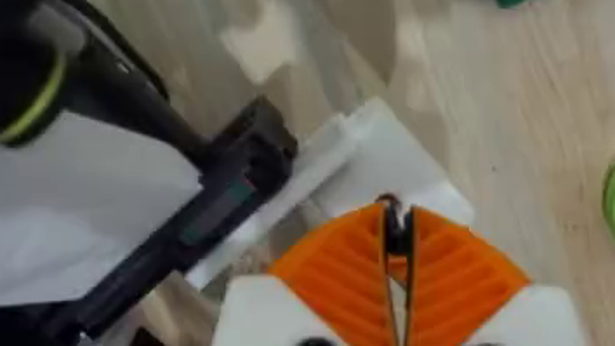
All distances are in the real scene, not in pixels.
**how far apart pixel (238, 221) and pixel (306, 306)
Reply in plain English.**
distance from pixel (238, 221) to pixel (306, 306) is roughly 5.7 centimeters

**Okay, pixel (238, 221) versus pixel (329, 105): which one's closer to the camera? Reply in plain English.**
Looking at pixel (238, 221) and pixel (329, 105), the camera sits closer to pixel (238, 221).

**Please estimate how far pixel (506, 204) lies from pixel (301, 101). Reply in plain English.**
In the real scene, pixel (506, 204) and pixel (301, 101) are separated by 15.1 centimeters, point to point.

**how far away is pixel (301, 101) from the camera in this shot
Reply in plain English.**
Measured from the camera, pixel (301, 101) is 39.4 centimeters away.

